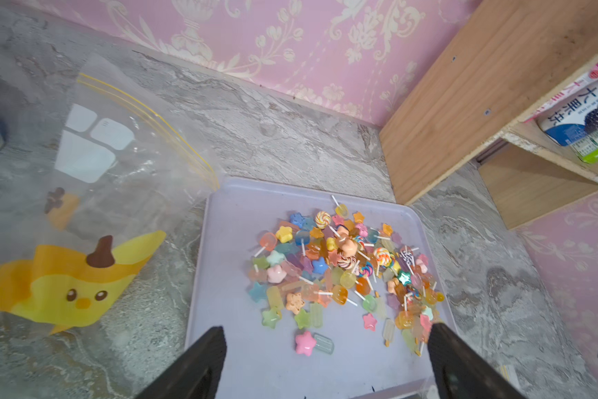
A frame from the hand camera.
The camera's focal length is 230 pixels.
Which side would I find the empty ziploc bag at <90, 215> on relative to my fingers, left or right? Answer: left
Measured only along the gripper's pointing direction, how far away from the fingertips is the empty ziploc bag at <90, 215> in cm? Answer: 9.7 centimetres
